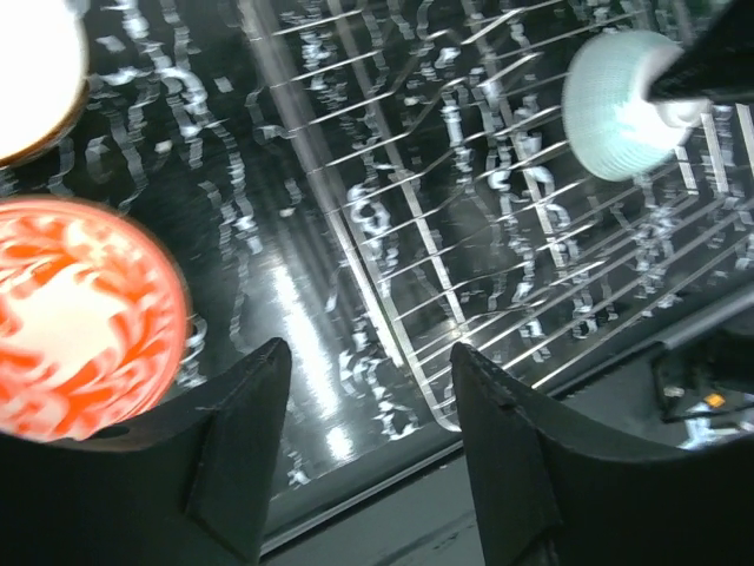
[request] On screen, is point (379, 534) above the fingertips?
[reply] no
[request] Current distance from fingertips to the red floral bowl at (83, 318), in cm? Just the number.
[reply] 18.3
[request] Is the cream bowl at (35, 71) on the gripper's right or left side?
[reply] left
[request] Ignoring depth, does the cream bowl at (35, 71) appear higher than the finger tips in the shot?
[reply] yes
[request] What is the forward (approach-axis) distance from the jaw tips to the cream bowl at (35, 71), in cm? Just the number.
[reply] 13.0
